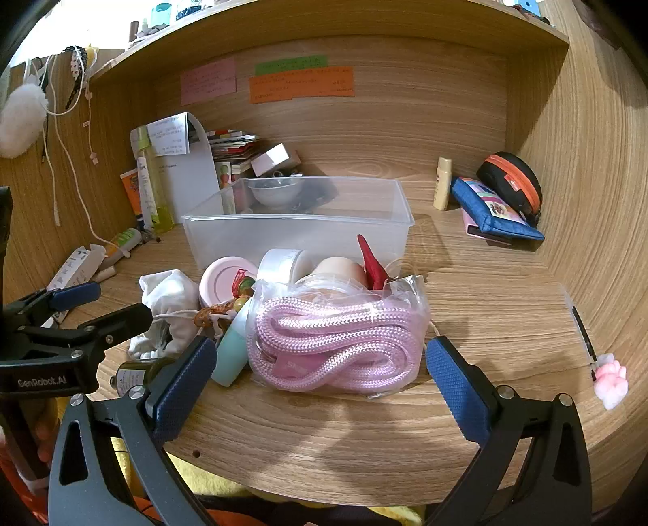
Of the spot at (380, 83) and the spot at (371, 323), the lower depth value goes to the spot at (371, 323).
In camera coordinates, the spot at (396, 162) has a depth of 446 mm.
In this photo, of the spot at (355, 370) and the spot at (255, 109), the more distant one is the spot at (255, 109).
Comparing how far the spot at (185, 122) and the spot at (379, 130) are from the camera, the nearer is the spot at (185, 122).
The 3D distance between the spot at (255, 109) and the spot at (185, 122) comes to 184 mm.
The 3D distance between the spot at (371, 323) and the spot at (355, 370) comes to 37 mm.
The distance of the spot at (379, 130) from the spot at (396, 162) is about 73 mm.
